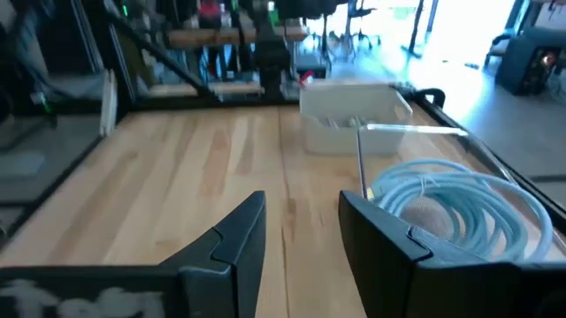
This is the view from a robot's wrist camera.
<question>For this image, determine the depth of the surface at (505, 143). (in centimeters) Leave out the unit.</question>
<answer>215.8</answer>
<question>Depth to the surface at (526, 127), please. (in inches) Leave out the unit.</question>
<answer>93.1</answer>
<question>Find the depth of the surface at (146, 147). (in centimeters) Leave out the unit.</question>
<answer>57.8</answer>
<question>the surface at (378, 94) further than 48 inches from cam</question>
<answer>no</answer>
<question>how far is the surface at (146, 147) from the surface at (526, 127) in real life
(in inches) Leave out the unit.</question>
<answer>115.4</answer>
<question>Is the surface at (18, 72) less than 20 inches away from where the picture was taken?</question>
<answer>no</answer>
